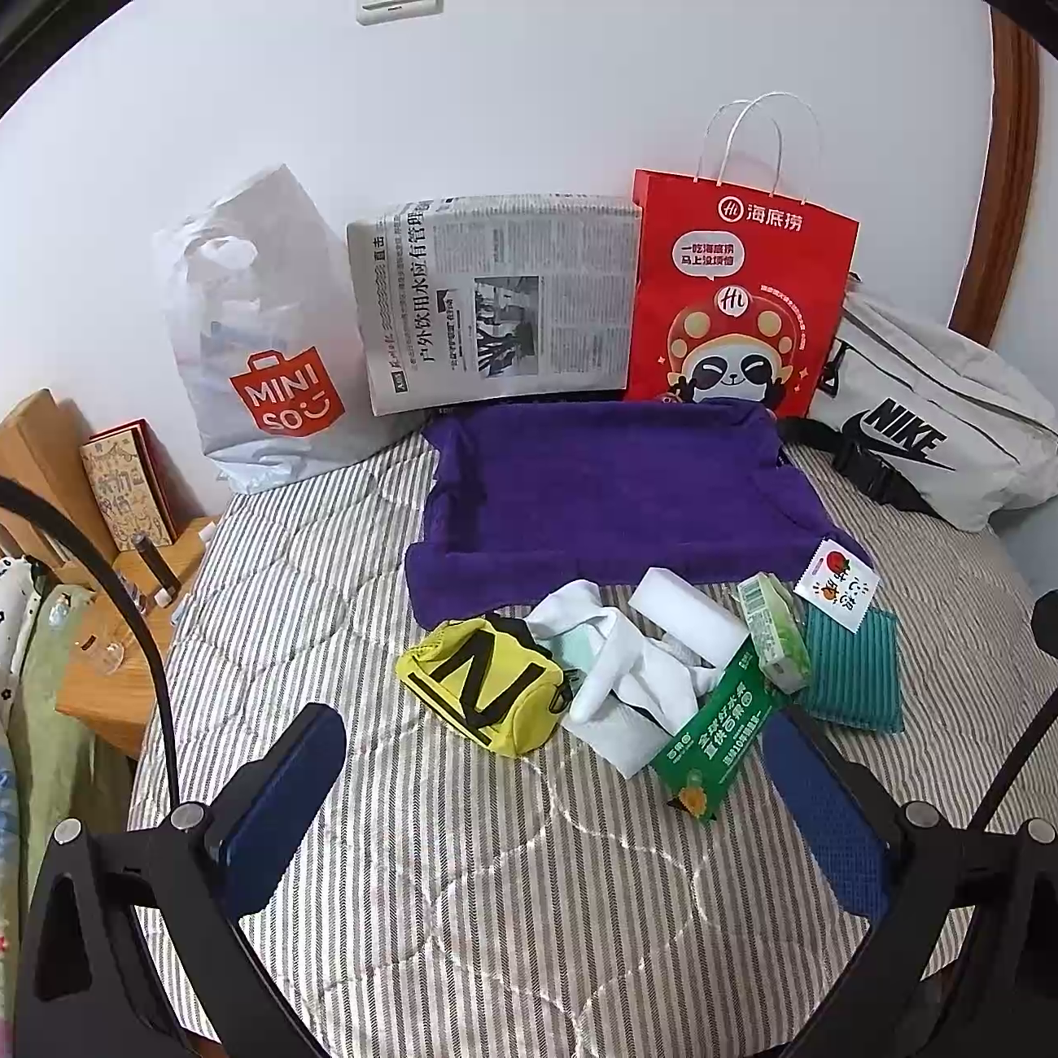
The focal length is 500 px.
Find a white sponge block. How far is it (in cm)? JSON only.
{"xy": [687, 611], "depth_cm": 31.6}
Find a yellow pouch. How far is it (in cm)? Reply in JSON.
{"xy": [483, 684], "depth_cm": 31.3}
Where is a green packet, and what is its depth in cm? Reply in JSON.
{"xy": [715, 733], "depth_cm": 28.7}
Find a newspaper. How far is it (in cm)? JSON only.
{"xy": [491, 302], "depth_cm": 42.5}
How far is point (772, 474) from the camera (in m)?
0.454
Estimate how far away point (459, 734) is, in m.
0.310
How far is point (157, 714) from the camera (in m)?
0.294
